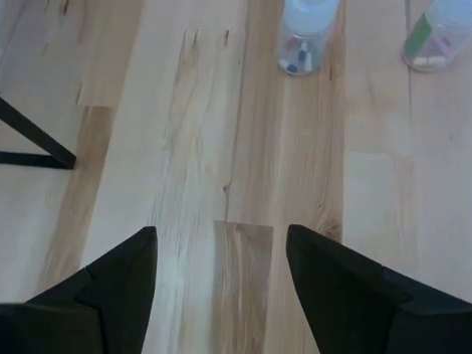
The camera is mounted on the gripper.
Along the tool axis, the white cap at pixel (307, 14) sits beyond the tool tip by 129 millimeters.
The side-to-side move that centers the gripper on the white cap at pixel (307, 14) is 62 millimeters to the right.
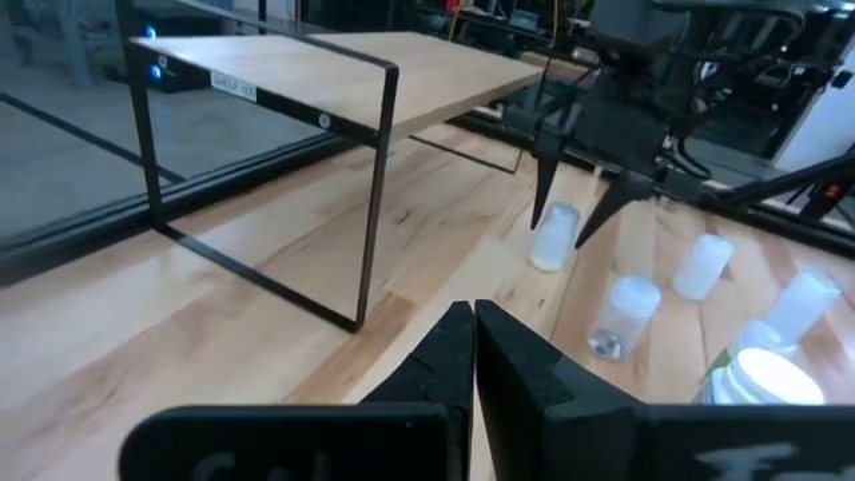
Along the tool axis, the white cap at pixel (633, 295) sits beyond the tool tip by 184 millimeters.
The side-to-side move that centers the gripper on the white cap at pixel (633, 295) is 135 millimeters to the right.
